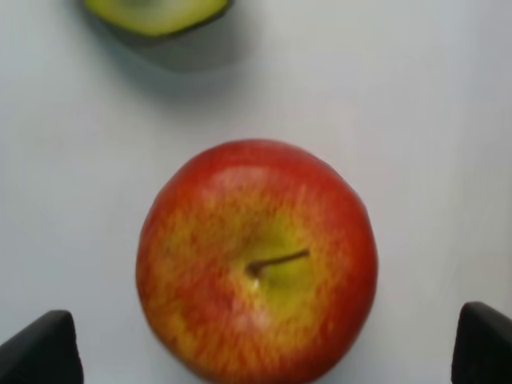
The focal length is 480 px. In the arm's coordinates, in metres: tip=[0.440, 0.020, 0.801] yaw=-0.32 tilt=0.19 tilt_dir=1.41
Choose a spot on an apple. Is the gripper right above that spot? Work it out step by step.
Apple: at (256, 261)
Where the gripper would land: (271, 290)
Offset right in the picture ~ -0.004 m
Offset up in the picture ~ 0.007 m
Picture right, in the arm's axes = (cos(yaw), sin(yaw)) = (cos(-0.32), sin(-0.32)) = (0.949, -0.315)
Picture up, in the arm's axes = (-sin(yaw), cos(yaw)) = (0.315, 0.949)
Move = offset right * picture right + offset up * picture up = -0.004 * (0.949, -0.315) + 0.007 * (0.315, 0.949) = (-0.002, 0.008) m
Target = tip + move = (0.440, 0.020) + (-0.002, 0.008) = (0.438, 0.028) m
Length of the move = sqrt((-0.002)**2 + 0.008**2) = 0.008 m
Lined up (within 0.02 m)? 0.008 < 0.02, so yes
